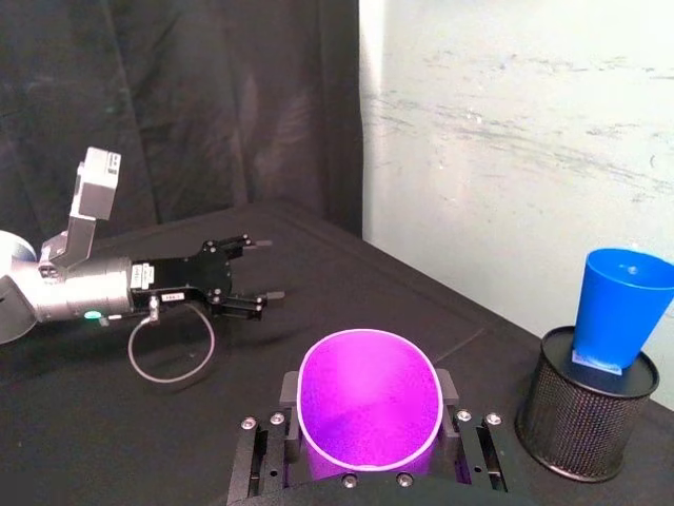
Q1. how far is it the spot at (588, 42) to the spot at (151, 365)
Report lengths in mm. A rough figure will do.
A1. 739 mm

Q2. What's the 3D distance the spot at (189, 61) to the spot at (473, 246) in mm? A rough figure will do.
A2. 674 mm

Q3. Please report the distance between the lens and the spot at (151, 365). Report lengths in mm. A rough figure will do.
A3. 469 mm

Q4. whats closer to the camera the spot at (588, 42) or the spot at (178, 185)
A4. The spot at (588, 42)

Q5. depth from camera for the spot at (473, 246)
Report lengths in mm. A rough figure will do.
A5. 901 mm

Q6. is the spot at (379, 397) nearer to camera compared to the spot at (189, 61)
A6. Yes

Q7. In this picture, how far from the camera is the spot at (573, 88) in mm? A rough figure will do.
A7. 639 mm

